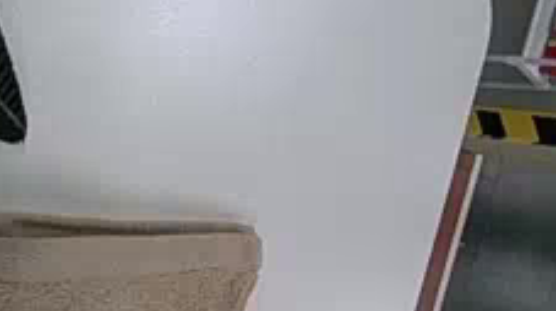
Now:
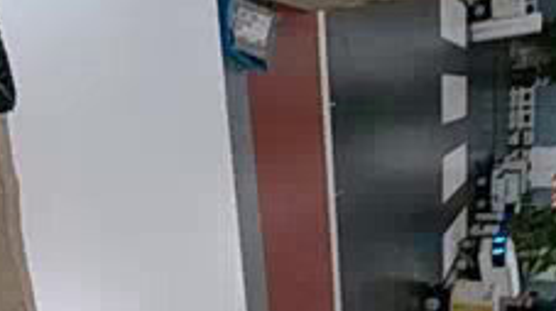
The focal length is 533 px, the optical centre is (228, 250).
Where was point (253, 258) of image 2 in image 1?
out of view
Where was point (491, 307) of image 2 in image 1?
out of view
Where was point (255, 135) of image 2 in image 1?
hidden
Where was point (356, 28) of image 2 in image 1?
[512, 171]
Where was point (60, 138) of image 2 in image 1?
out of view
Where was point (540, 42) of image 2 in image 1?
out of view
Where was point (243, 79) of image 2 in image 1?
hidden
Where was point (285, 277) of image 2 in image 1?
out of view
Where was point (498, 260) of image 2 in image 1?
out of view
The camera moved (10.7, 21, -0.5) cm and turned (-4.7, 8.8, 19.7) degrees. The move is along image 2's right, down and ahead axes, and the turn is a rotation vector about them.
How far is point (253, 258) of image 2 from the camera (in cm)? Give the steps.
Match in image 1: out of view, so can't triangulate
Estimated depth: about 257.7 cm
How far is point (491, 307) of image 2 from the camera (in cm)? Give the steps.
Match in image 1: out of view, so can't triangulate
Estimated depth: about 512.9 cm
